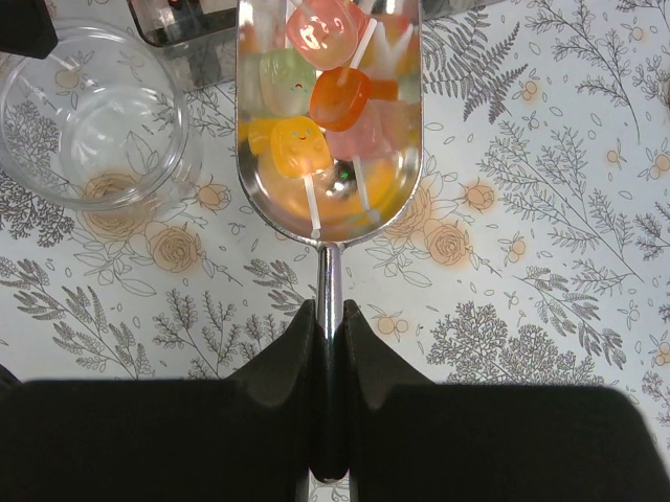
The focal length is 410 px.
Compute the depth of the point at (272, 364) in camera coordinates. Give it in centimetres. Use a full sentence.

The point at (272, 364) appears at a camera distance of 8.7cm.

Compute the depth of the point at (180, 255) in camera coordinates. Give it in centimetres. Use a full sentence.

The point at (180, 255) appears at a camera distance of 24.5cm.

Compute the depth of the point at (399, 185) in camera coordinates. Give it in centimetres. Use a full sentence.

The point at (399, 185) appears at a camera distance of 12.7cm.

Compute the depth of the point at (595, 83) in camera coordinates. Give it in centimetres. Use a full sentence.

The point at (595, 83) appears at a camera distance of 28.6cm.

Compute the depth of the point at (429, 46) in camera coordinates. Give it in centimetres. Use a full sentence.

The point at (429, 46) appears at a camera distance of 26.6cm.

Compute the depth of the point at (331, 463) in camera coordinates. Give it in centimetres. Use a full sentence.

The point at (331, 463) appears at a camera distance of 9.7cm.

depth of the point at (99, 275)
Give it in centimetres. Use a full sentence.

The point at (99, 275) sits 23.8cm from the camera.

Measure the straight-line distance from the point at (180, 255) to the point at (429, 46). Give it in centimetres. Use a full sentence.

Taking depth into account, the point at (180, 255) and the point at (429, 46) are 20.7cm apart.

